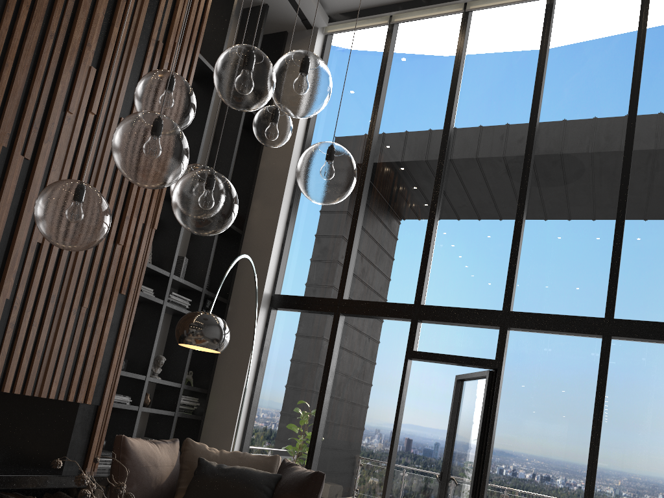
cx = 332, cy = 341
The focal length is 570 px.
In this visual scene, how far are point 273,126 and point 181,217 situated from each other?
597 mm

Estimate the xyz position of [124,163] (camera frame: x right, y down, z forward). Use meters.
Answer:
(-0.64, -0.55, 1.75)

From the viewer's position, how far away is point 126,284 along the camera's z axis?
4846 millimetres

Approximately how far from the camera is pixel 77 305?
4.43 metres

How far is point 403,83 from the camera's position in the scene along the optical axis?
6.36 m

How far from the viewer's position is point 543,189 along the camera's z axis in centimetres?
542

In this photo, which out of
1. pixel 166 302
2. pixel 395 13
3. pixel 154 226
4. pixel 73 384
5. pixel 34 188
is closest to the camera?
pixel 34 188

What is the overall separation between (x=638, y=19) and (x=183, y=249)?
5.02 m

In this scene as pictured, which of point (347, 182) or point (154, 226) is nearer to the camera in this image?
point (347, 182)

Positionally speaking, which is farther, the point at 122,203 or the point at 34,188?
the point at 122,203

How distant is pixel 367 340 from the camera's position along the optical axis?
587 cm

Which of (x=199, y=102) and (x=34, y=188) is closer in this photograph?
(x=34, y=188)

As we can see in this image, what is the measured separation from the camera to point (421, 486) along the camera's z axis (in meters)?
9.91

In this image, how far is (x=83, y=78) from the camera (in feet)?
14.1

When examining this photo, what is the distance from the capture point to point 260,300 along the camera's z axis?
20.4ft

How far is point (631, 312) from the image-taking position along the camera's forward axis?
4867mm

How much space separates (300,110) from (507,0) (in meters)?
5.13

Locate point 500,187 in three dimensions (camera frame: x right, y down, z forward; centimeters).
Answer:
(166, -152, 561)

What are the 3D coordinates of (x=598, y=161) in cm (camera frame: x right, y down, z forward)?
(247, -166, 526)

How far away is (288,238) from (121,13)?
8.92 ft

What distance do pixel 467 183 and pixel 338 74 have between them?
2293mm

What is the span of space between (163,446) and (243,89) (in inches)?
118

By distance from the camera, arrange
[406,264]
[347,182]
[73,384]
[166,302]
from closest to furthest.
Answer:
[347,182] < [73,384] < [166,302] < [406,264]
